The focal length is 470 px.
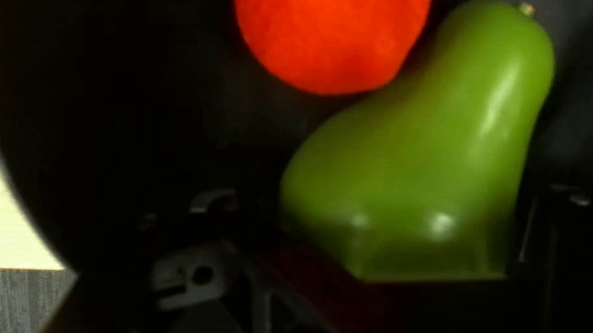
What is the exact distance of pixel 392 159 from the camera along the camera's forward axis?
0.120m

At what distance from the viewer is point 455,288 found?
0.091m

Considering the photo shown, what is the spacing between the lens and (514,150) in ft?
0.415

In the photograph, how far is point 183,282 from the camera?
4.12 inches

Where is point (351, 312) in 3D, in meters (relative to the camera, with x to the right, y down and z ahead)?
(0.009, 0.024, 0.078)

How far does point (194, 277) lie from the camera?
106 millimetres

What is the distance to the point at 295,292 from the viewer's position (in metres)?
0.083

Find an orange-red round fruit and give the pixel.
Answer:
(332, 4)

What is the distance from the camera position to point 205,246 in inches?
4.09

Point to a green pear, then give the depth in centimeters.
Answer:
[431, 147], 12.0 centimeters

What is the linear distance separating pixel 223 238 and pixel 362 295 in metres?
0.036

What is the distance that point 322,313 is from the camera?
77 millimetres

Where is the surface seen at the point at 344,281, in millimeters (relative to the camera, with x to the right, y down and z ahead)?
(9, 21, 85)
